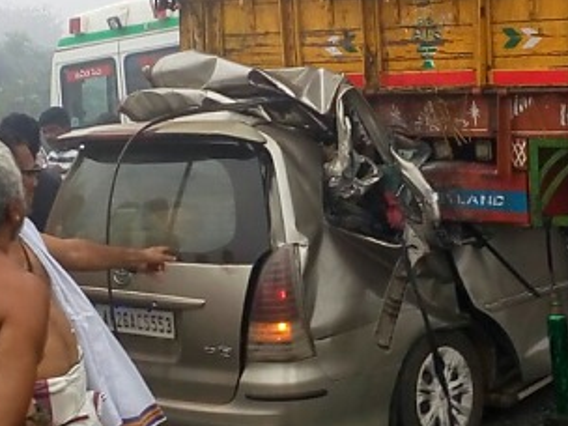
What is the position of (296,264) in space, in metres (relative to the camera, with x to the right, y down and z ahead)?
(0.05, 0.21, 4.39)

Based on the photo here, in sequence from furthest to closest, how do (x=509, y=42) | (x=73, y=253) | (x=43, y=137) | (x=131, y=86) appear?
(x=131, y=86)
(x=43, y=137)
(x=509, y=42)
(x=73, y=253)

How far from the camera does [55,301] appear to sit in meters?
3.26

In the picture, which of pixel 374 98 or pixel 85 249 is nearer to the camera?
pixel 85 249

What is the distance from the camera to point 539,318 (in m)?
5.62

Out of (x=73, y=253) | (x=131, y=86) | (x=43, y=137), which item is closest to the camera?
(x=73, y=253)

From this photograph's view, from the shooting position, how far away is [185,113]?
487 cm

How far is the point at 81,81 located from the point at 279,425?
8416 millimetres

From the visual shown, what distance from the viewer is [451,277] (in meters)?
5.16

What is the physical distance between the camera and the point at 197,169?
15.4 ft

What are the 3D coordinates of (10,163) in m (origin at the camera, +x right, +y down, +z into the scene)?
(-0.73, -0.13, 2.88)

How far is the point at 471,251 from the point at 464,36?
1.20 meters

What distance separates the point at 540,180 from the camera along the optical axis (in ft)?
18.0

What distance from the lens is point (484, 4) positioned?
18.4 ft

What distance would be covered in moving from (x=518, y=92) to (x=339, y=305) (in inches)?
69.0

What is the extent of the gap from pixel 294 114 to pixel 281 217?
23.6 inches

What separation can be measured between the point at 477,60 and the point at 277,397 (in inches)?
89.8

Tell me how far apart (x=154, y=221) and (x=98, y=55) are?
750 centimetres

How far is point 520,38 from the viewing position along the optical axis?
5.53m

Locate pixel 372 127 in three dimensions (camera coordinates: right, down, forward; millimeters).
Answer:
(413, -395, 4893)

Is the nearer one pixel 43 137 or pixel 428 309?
pixel 428 309

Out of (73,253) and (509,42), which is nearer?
(73,253)

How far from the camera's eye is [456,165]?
5823mm
